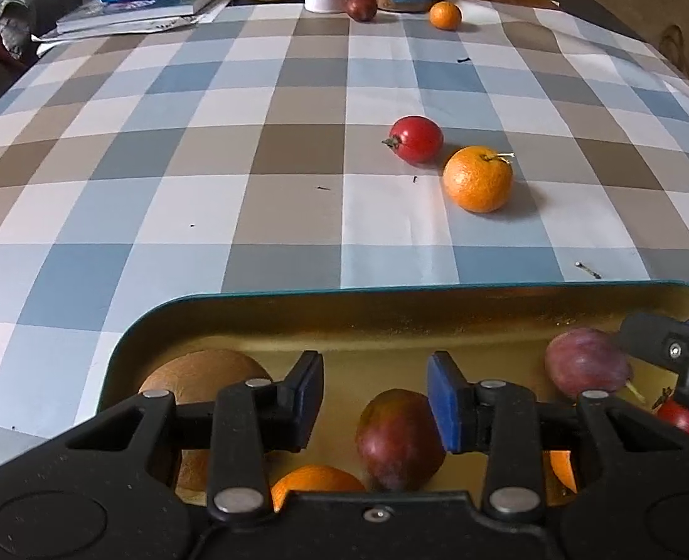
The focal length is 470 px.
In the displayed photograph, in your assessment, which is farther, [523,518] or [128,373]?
[128,373]

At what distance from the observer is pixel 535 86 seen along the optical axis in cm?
39.8

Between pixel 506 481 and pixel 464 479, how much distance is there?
0.414ft

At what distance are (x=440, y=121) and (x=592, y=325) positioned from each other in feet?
0.678

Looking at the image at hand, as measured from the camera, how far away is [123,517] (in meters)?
0.055

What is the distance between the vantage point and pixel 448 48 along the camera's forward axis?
1.466ft

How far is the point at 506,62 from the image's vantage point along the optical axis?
43.3 centimetres

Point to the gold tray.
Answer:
(438, 293)

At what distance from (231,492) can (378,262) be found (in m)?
0.199

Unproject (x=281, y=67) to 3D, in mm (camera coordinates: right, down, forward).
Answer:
(-62, -200, 409)

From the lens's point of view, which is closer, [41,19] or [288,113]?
[288,113]

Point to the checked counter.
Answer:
(186, 157)

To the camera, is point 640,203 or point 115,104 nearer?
point 640,203

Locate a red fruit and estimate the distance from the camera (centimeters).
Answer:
(417, 140), 29.3 centimeters

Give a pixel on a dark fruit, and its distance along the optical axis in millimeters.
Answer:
(361, 7), 474 millimeters

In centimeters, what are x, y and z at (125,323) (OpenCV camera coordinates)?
(-11.6, 2.4, 22.8)

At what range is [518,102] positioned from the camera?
0.377m

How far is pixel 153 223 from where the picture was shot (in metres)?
0.274

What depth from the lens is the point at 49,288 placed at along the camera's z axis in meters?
0.241

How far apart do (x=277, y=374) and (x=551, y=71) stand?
424 mm

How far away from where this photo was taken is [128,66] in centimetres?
42.8

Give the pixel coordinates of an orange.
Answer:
(477, 177)
